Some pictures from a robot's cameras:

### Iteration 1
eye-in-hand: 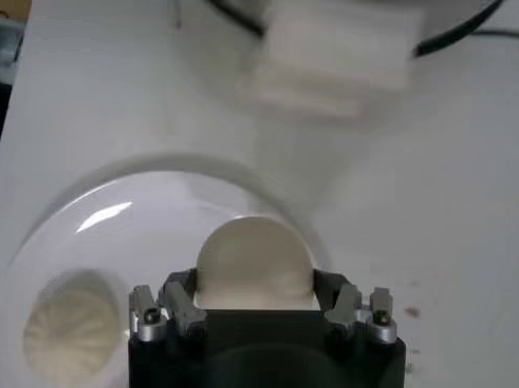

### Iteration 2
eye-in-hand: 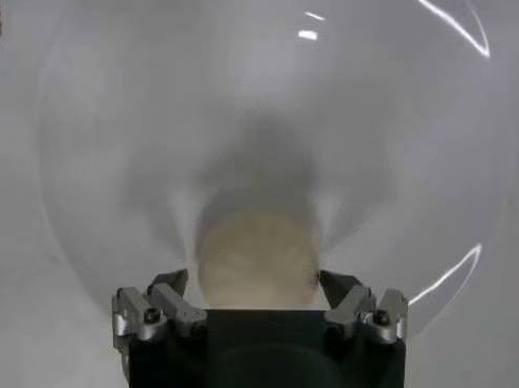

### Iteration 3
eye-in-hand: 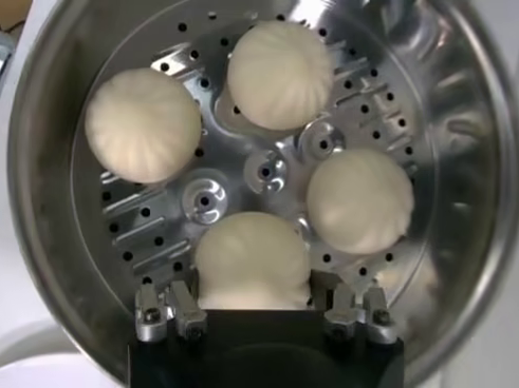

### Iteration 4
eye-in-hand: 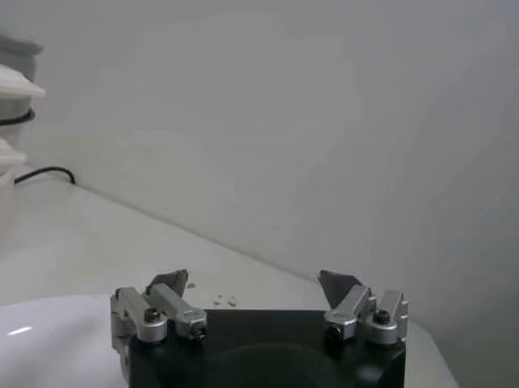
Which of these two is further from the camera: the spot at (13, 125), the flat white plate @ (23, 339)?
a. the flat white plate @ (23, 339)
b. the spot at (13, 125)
b.
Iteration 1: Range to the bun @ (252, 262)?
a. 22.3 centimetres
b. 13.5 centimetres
a.
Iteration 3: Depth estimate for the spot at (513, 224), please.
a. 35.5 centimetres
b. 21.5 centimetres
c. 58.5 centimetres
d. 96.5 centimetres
b.
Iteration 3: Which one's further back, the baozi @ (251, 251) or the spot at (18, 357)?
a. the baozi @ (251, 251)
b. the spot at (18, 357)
b.
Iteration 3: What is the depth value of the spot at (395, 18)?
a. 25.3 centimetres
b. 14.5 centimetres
a.
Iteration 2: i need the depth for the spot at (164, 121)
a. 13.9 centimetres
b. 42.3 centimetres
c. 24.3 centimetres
c.
